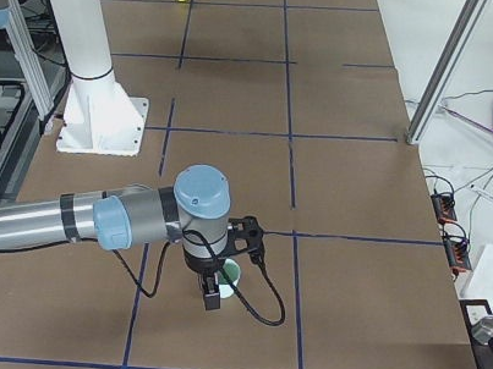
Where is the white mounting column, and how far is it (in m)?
(97, 115), 1.359 m
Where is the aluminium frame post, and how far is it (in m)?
(461, 47), 1.152 m
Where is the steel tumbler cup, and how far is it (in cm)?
(485, 329), 108.4 cm
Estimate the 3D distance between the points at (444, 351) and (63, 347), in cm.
88.5
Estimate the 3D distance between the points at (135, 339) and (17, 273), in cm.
36.7
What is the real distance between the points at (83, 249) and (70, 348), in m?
0.28
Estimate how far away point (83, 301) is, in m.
1.12
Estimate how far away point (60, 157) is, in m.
1.40
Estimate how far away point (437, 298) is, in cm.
112.2
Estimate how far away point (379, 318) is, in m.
1.09
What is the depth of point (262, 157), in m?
1.41
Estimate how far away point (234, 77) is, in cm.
164.2
